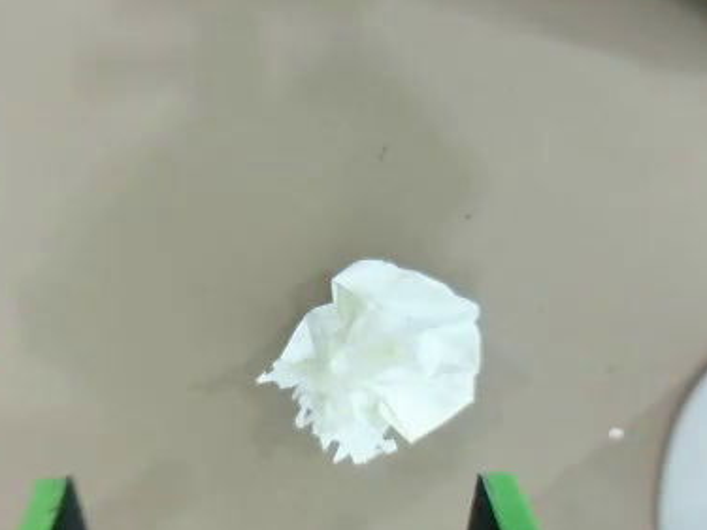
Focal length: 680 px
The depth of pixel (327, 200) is 22 centimetres.
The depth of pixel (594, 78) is 23 centimetres.
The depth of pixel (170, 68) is 21 centimetres.
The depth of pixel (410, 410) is 21 centimetres.
